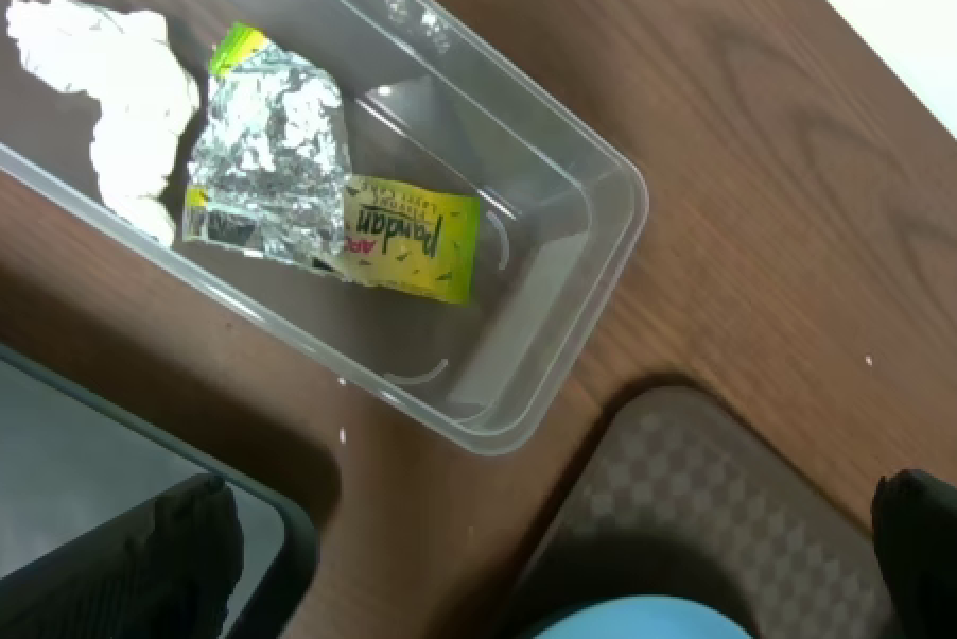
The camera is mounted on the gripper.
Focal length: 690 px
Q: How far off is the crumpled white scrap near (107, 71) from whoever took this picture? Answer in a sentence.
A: The camera sees the crumpled white scrap near (107, 71) at a depth of 26.8 centimetres.
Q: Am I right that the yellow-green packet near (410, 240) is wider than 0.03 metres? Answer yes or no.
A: Yes
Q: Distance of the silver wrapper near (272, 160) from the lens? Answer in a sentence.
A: The silver wrapper near (272, 160) is at a depth of 29.1 centimetres.
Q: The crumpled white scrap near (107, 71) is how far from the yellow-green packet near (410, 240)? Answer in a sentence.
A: The direct distance between the yellow-green packet near (410, 240) and the crumpled white scrap near (107, 71) works out to 13.9 centimetres.
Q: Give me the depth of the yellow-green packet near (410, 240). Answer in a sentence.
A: Seen from the camera, the yellow-green packet near (410, 240) lies at a depth of 33.0 centimetres.
